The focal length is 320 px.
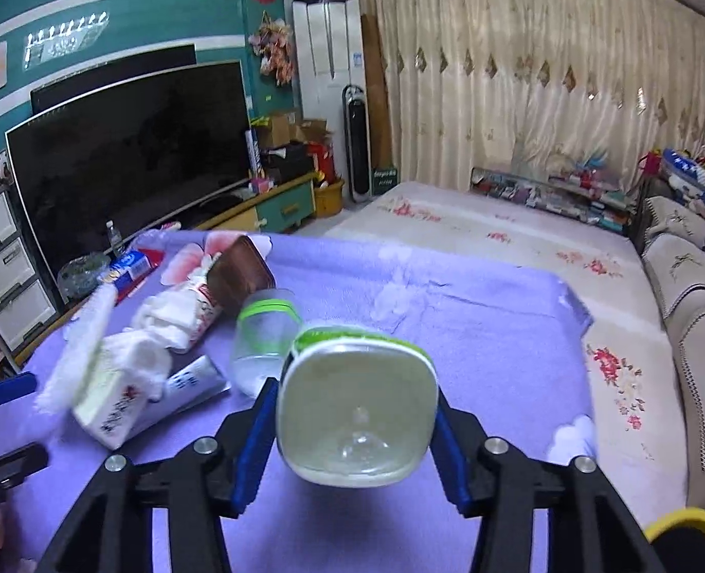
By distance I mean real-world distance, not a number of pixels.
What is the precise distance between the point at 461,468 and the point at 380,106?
9.156 feet

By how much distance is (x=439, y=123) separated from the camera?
7.618 feet

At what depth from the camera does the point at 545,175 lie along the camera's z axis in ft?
6.836

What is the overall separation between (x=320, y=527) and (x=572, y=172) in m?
2.710

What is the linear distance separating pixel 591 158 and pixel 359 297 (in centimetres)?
261.7

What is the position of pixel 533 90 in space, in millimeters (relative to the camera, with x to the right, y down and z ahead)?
(1394, -1544, 1803)

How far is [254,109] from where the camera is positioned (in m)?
2.003

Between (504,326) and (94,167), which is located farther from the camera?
(94,167)

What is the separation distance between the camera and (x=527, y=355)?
0.732 ft

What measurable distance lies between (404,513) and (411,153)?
2.801m

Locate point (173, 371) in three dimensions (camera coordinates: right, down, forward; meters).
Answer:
(-0.136, 0.062, 0.205)

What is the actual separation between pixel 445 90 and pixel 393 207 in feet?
4.030

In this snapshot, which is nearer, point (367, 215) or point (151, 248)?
point (151, 248)

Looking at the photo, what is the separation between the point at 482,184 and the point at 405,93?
3.368 ft

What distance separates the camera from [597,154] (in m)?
1.764

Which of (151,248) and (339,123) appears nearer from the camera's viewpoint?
(151,248)

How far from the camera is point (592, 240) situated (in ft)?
4.963

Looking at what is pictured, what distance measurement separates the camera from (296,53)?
192.9 cm

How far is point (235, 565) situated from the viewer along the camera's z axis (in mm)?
117

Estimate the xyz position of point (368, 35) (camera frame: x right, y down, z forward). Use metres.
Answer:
(0.140, -2.083, 1.996)

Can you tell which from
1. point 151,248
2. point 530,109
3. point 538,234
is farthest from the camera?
point 530,109

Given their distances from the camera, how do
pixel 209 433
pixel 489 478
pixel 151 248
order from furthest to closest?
pixel 151 248 > pixel 209 433 > pixel 489 478

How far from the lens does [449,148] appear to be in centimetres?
239.8
